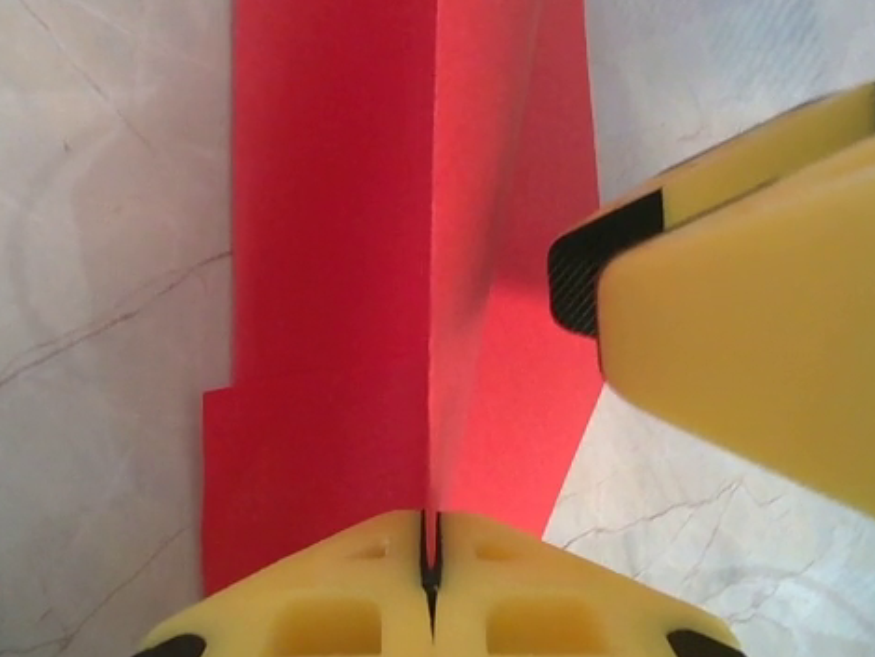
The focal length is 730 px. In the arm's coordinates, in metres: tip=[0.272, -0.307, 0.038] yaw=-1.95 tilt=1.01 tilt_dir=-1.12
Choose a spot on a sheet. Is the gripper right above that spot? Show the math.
Sheet: at (326, 201)
Spot straight below the gripper: (336, 540)
Offset right in the picture ≈ -0.004 m
Offset up in the picture ≈ 0.050 m
Picture right, in the arm's axes = (cos(yaw), sin(yaw)) = (cos(-1.95), sin(-1.95)) = (-0.370, -0.929)
Picture up, in the arm's axes = (-sin(yaw), cos(yaw)) = (0.929, -0.370)
Move = offset right × picture right + offset up × picture up = -0.004 × (-0.370, -0.929) + 0.050 × (0.929, -0.370) = (0.048, -0.015) m
Goal = tip + move = (0.272, -0.307) + (0.048, -0.015) = (0.320, -0.322) m
Distance to move = √(0.048² + (-0.015)²) = 0.050 m
Lined up (within 0.02 m)? 0.050 ≥ 0.02, so no
